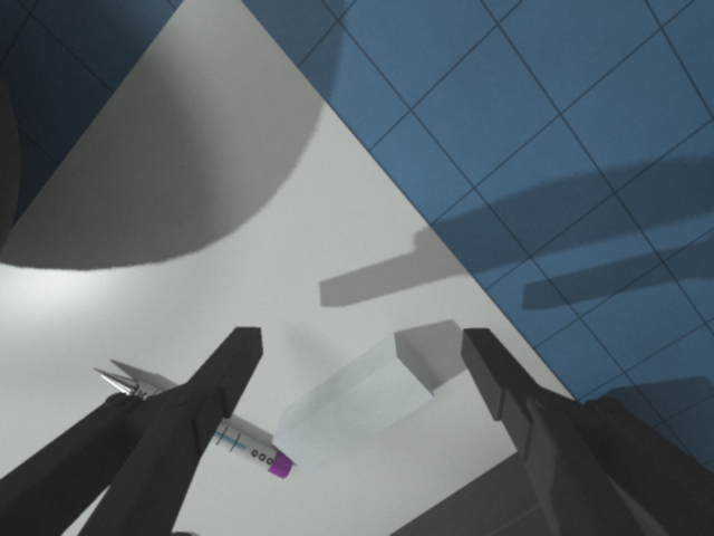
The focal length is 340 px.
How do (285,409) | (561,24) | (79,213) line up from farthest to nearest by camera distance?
(285,409), (79,213), (561,24)

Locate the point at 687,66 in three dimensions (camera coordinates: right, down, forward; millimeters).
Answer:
(108, -66, 110)

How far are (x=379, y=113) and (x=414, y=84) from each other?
0.015 meters

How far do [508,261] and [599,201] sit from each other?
39 millimetres

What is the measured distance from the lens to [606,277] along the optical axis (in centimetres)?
13.5

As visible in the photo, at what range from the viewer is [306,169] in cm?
12.5

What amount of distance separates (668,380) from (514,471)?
0.080m

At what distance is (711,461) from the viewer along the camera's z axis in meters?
0.164

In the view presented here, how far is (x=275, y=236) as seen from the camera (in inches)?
5.26

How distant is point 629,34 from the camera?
0.108 metres

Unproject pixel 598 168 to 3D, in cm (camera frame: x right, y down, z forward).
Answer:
(8.7, -3.6, 12.1)

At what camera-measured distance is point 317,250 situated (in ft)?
0.443

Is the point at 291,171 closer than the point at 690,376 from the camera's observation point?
Yes

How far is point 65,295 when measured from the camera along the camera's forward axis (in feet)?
0.479

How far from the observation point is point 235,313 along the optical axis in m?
0.146

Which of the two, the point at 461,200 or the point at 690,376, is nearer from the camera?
the point at 461,200

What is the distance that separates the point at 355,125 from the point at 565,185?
8.0cm
